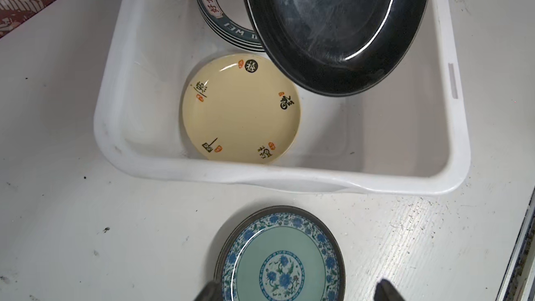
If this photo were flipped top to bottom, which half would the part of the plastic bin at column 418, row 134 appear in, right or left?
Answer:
Right.
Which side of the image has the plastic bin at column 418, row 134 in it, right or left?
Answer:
Right.
